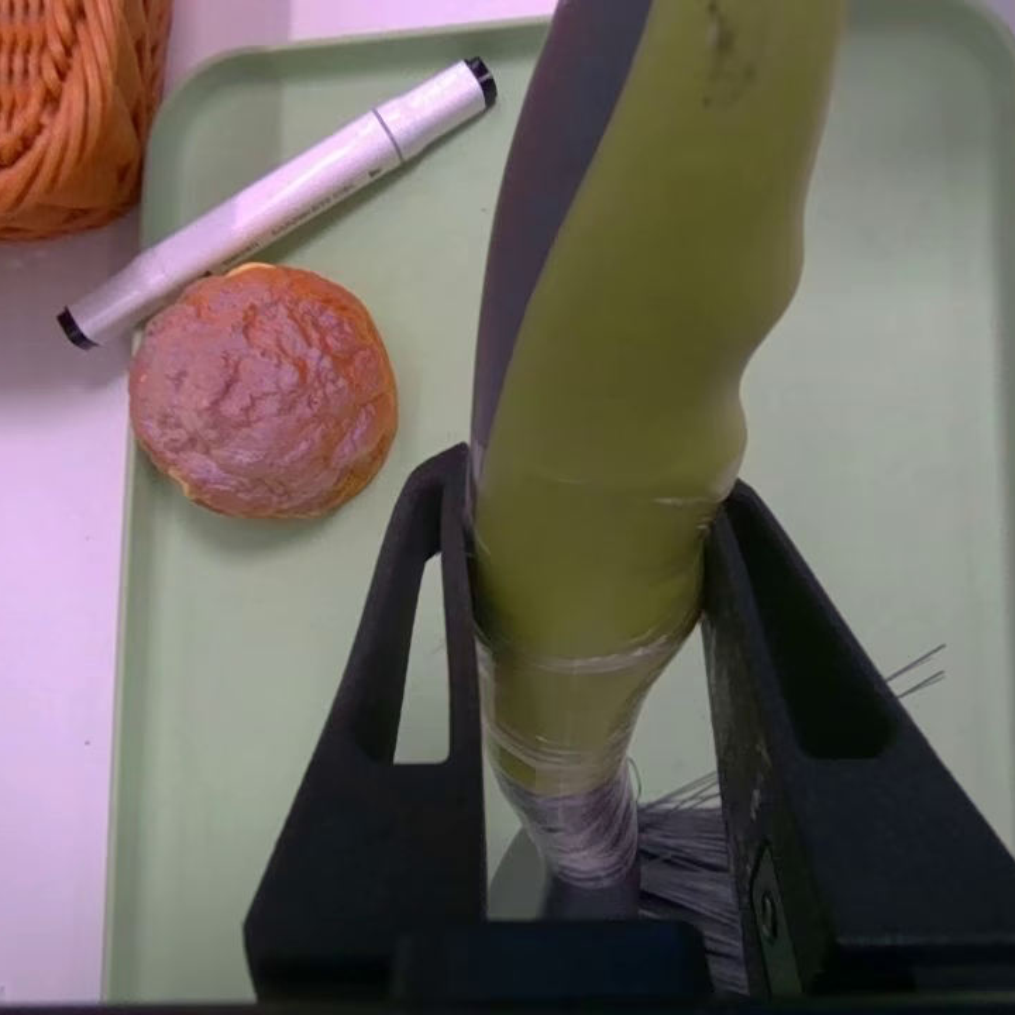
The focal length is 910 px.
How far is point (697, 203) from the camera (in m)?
0.09
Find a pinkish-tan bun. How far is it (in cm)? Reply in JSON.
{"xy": [264, 391], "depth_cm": 23.0}
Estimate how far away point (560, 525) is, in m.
0.12
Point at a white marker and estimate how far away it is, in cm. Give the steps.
Location: (272, 203)
Endpoints: (65, 334), (489, 74)
Size in the image = √((489 - 65)² + (334 - 74)²) = 497 px
True size ≈ 15.0 cm
Depth = focal length × true size / size in the image = 910 × 15.0 / 497 = 27.5 cm
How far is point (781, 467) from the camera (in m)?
0.26
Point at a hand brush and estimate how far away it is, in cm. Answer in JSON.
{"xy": [647, 282], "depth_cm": 9.2}
